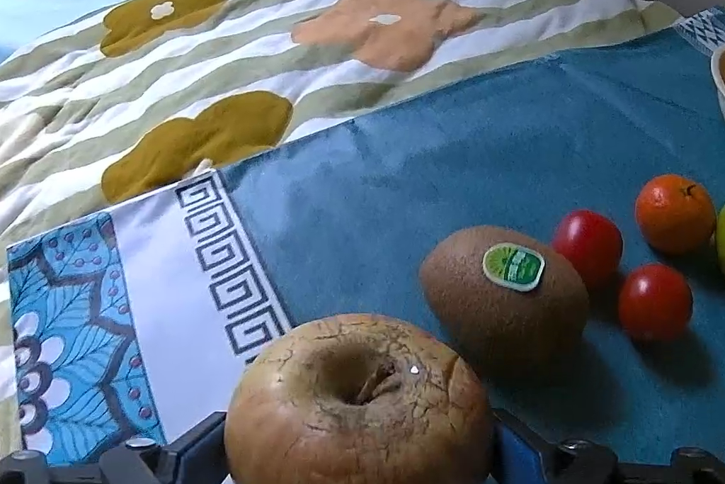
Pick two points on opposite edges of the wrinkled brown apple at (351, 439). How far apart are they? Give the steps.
Physical span ≈ 6.5 cm
Opposite edges: (224, 439), (493, 439)
Apparent span = 493 - 224 = 269 px
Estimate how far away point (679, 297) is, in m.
0.17
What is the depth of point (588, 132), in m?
0.27
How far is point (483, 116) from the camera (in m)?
0.28
